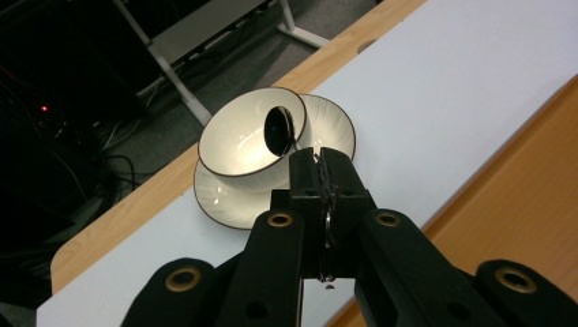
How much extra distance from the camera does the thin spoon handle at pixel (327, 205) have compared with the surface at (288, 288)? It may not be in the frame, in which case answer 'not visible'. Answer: 3.1cm
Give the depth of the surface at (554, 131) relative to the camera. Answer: 25.5cm
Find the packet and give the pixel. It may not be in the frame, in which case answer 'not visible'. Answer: not visible
